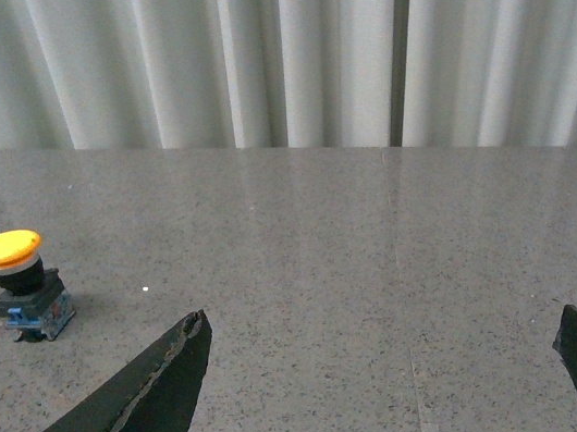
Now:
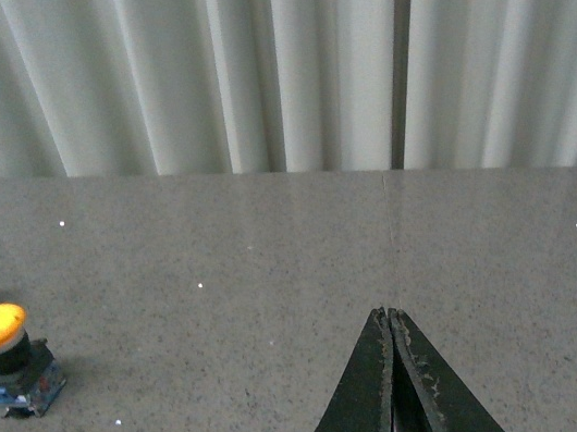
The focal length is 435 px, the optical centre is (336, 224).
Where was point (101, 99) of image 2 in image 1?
[110, 74]
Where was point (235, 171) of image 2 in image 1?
[238, 146]
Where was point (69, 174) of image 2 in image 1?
[76, 147]
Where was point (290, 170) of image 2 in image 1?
[291, 145]
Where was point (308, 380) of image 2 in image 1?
[307, 314]
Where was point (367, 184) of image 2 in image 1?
[366, 158]
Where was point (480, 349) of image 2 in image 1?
[472, 292]
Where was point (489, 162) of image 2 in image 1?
[484, 141]
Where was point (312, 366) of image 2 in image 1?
[311, 303]
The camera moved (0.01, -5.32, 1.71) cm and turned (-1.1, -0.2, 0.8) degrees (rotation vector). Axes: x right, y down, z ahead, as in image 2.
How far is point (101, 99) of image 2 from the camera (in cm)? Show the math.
Same point in image 1: (110, 74)
Lens distortion: small
With the camera's turn undone = (110, 74) rotated by (1.1, 0.2, -0.8) degrees = (108, 68)
Disparity in y = 68 - 99 = -31 px
Pixels from centre = 68 - 224 = -156 px
Depth = (focal length × move down - pixels from centre × move ahead) / disparity = (435 × (-5.32) - (-156) × 1.71) / (-31) = (-2314.2 - (-266.76)) / (-31) = -2047.44 / (-31) = 66.0 cm
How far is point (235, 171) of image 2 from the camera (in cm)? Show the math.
Same point in image 1: (238, 146)
Lens distortion: small
With the camera's turn undone = (238, 146) rotated by (1.1, 0.2, -0.8) degrees = (238, 139)
Disparity in y = 139 - 171 = -32 px
Pixels from centre = 139 - 224 = -85 px
Depth = (focal length × move down - pixels from centre × move ahead) / disparity = (435 × (-5.32) - (-85) × 1.71) / (-32) = (-2314.2 - (-145.35)) / (-32) = -2168.85 / (-32) = 67.8 cm
